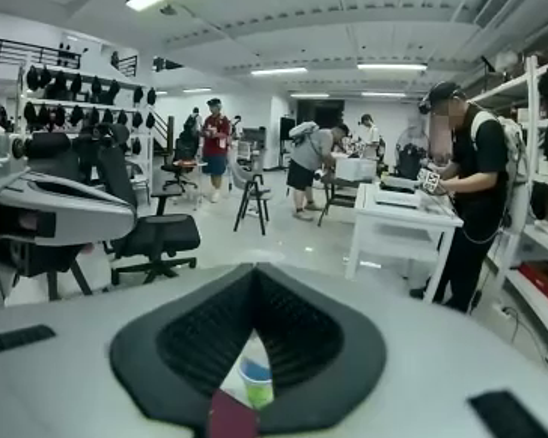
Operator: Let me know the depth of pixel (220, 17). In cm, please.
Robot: 236.4
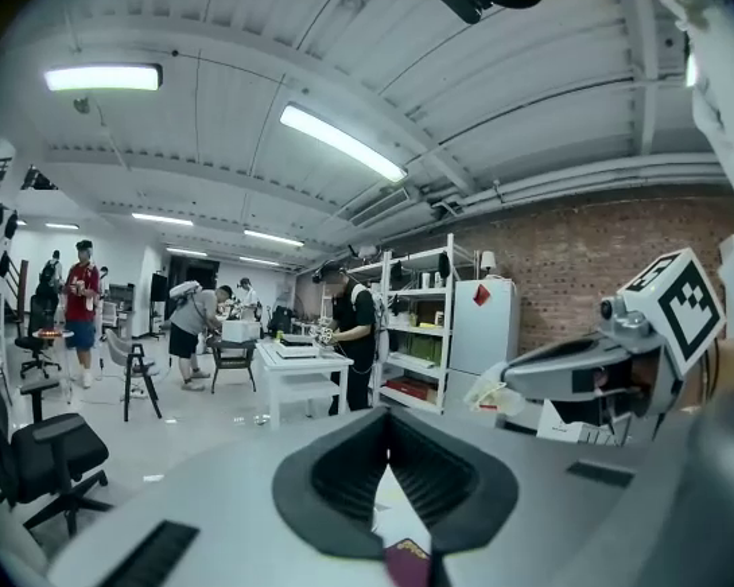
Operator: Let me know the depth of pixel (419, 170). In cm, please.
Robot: 214.4
